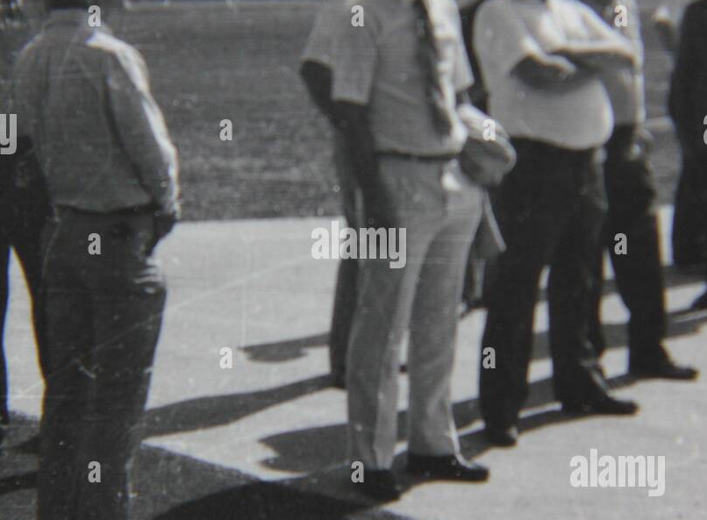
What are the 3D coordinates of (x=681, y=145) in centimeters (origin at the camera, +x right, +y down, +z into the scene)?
(190, -67, 780)

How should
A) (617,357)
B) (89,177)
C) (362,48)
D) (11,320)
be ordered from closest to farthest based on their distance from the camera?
(89,177)
(362,48)
(11,320)
(617,357)

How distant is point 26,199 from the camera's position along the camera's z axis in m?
4.54

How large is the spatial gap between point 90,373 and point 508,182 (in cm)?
204

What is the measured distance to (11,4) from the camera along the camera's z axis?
13.7 ft

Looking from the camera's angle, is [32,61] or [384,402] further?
[384,402]

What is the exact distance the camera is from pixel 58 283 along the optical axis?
3.58 m

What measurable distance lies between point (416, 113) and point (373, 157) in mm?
210

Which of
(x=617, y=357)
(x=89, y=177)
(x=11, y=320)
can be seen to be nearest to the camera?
(x=89, y=177)

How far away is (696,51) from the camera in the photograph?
7058mm

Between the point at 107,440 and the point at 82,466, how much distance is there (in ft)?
0.32

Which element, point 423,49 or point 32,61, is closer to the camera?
point 32,61

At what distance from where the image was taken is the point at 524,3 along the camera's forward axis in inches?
193

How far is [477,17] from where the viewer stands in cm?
507

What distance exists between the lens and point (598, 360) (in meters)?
5.97

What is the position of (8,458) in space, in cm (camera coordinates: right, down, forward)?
(-116, 67, 450)

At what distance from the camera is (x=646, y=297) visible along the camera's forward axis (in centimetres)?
594

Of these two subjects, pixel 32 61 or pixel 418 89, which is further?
pixel 418 89

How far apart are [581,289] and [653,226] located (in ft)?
2.04

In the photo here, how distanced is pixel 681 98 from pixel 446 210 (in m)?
3.17

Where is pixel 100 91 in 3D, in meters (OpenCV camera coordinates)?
(-0.65, -0.43, 3.45)

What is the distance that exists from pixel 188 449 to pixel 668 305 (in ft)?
11.7

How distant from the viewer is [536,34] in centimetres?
486
